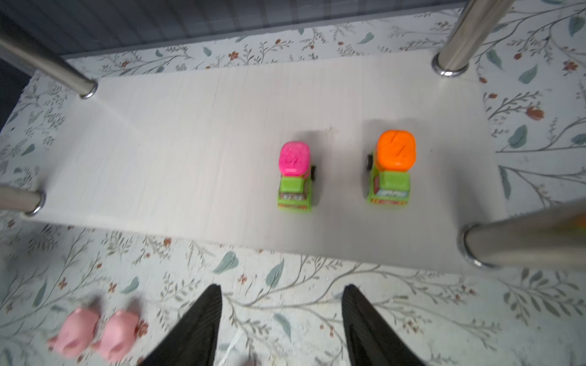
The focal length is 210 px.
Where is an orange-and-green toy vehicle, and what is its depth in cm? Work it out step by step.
Pixel: (391, 159)
Edge pixels: (389, 204), (392, 130)
Size in the image = √((392 - 389)² + (204 - 130)²) = 74 px
Real size ≈ 5.3 cm
Distance from the camera = focal length · real size / size in the image = 210 · 5.3 / 74 = 15.0 cm
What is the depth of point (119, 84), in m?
0.29
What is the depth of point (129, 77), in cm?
29.0
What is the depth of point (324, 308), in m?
0.21
